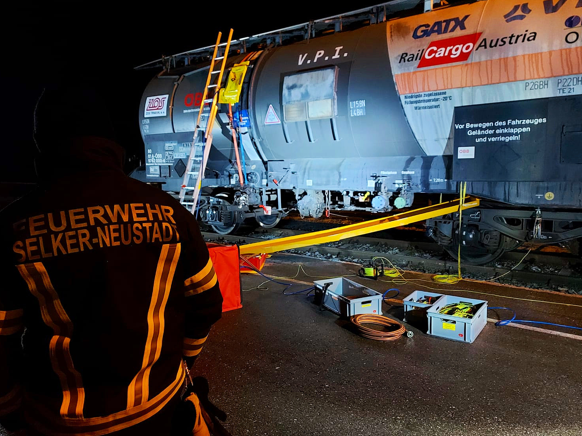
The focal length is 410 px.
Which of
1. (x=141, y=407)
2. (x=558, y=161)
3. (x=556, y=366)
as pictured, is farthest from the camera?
(x=558, y=161)

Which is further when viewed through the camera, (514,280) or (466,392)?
(514,280)

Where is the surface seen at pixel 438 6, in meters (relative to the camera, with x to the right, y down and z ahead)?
(2.51, -3.59, 6.97)

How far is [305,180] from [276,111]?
1493mm

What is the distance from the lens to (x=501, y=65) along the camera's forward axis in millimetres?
5858

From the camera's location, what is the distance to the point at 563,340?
441cm

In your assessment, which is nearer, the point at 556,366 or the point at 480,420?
the point at 480,420

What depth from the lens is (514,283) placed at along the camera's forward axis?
6.37m

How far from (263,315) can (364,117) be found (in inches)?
155

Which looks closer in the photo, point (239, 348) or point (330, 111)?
point (239, 348)

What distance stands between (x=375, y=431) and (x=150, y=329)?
7.15 feet

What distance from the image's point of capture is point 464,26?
6.17m

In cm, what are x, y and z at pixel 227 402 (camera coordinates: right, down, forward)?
(-55, 158, 351)

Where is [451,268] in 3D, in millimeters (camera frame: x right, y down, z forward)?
(2764, 871, 7055)

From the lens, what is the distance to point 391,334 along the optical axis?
14.8 ft

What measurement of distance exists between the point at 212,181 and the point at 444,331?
6.77m

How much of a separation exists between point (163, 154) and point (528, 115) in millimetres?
8155

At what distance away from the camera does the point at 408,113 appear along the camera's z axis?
6806 mm

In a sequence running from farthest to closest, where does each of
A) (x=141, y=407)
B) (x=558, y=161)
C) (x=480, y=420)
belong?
1. (x=558, y=161)
2. (x=480, y=420)
3. (x=141, y=407)

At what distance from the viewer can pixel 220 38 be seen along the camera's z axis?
329 inches

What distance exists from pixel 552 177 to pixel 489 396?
11.9ft

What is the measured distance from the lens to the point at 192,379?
2369 millimetres

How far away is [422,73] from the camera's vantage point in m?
6.53
